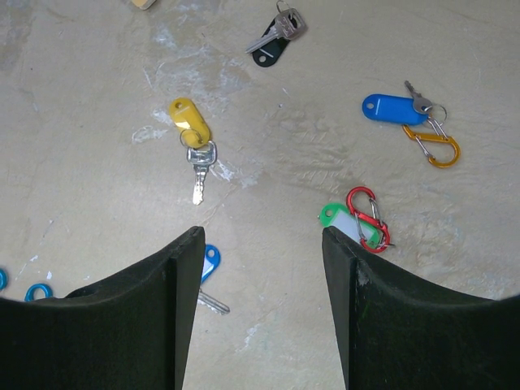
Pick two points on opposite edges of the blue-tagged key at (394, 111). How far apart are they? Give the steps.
True size ≈ 2.0 cm
Edges: (393, 122), (397, 97)
Size in pixels = √((397 − 393)² + (122 − 97)²) = 25 px
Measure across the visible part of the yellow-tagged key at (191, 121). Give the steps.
True size ≈ 2.2 cm
Edges: (178, 129), (201, 116)
Size in pixels = √((201 − 178)² + (129 − 116)²) = 26 px
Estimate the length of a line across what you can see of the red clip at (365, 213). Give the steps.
True size ≈ 5.1 cm
Edges: (356, 187), (380, 251)
Size in pixels = √((380 − 356)² + (251 − 187)²) = 68 px
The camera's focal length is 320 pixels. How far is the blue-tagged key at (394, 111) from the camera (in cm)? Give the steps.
Distance = focal length × true size / size in pixels = 320 × 2.0 / 25 = 25.6 cm
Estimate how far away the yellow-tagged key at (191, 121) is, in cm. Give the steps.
Distance = focal length × true size / size in pixels = 320 × 2.2 / 26 = 27.1 cm
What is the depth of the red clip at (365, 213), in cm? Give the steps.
Distance = focal length × true size / size in pixels = 320 × 5.1 / 68 = 24.0 cm
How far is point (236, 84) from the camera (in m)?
0.269
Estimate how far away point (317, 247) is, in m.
0.250
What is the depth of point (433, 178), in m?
0.241
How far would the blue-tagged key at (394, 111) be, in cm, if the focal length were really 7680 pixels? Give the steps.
Distance = focal length × true size / size in pixels = 7680 × 2.0 / 25 = 614.4 cm
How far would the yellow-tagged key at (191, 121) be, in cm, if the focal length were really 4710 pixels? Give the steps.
Distance = focal length × true size / size in pixels = 4710 × 2.2 / 26 = 398.5 cm
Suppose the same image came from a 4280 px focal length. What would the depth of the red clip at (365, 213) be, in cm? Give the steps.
Distance = focal length × true size / size in pixels = 4280 × 5.1 / 68 = 321.0 cm
